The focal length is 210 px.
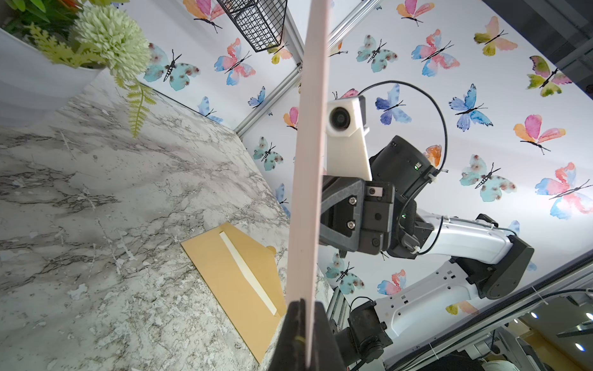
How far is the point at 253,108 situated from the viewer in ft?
2.96

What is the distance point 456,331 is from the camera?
651 millimetres

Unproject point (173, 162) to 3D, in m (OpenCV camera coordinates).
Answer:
(-0.256, -0.044, 0.455)

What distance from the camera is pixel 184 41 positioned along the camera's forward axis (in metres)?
0.56

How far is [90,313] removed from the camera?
0.22 m

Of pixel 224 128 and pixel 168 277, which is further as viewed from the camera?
pixel 224 128

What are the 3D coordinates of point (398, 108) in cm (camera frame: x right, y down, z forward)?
(35.6, -24.8, 73.8)

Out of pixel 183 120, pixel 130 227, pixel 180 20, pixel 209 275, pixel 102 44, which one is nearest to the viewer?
pixel 102 44

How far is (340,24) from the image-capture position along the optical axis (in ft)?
2.60

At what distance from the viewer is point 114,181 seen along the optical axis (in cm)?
32.1

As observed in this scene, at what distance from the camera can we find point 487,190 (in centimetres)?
64.5

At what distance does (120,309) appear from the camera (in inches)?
9.33

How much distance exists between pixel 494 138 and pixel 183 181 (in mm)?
866

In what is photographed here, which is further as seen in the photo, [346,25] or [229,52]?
[346,25]

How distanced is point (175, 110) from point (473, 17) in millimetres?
933

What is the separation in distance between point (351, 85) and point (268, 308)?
729mm

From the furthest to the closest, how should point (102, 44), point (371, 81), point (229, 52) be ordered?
1. point (371, 81)
2. point (229, 52)
3. point (102, 44)

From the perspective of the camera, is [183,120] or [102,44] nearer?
[102,44]

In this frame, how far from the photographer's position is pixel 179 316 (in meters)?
0.28

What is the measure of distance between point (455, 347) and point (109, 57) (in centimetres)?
100.3

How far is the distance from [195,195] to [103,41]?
276 mm

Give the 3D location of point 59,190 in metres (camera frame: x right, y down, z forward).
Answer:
(-0.277, 0.005, 0.258)

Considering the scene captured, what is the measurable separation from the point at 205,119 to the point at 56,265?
572mm
